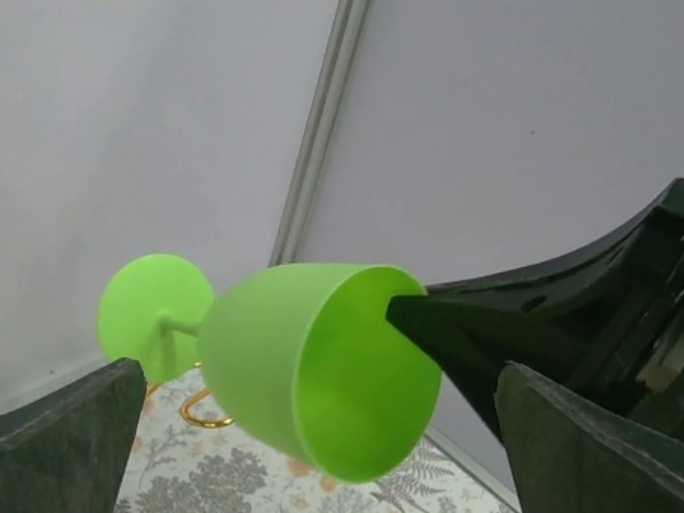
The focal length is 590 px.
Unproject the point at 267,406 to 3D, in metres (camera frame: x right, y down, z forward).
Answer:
(-0.026, 0.052, 0.201)

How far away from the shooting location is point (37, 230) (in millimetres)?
542

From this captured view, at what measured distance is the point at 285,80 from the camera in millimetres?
697

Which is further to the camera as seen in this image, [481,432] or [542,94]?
[481,432]

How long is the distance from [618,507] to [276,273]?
0.167m

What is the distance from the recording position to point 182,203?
2.223ft

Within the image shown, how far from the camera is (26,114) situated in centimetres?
47.4

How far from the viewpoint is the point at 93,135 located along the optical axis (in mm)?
533

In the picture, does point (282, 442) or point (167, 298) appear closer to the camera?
point (282, 442)

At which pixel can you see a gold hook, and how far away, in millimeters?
[203, 416], 676 millimeters

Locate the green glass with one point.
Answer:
(309, 362)

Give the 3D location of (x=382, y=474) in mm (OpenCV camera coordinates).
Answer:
(15, 83, 219)

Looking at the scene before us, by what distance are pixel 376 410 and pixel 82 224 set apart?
441 mm

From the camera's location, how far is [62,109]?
1.630 ft

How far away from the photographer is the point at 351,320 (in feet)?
0.851

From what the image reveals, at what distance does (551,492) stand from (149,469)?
57.6 centimetres

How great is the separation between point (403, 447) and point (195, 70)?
0.470 meters

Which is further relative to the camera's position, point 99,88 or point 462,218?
point 462,218

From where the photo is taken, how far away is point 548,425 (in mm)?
115
